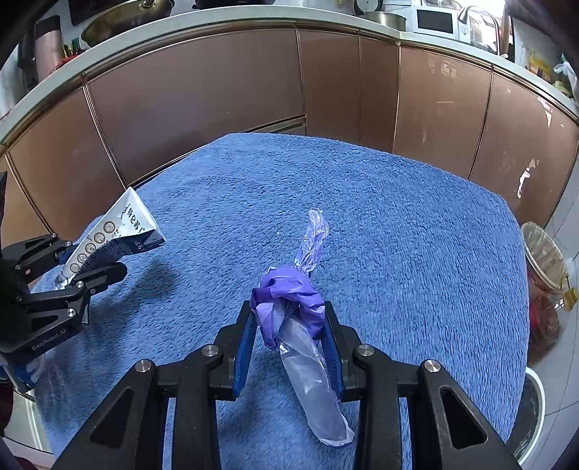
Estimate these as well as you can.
the purple plastic wrapper at x=291, y=303 z-depth (cm) = 9.2
est. distance point x=183, y=117 to the purple plastic wrapper at x=291, y=303 (cm) = 54.8
farther from camera (point x=183, y=117 vs point x=301, y=251) = point x=183, y=117
3D dist point x=301, y=251 to point x=334, y=314 (cm) = 6.0
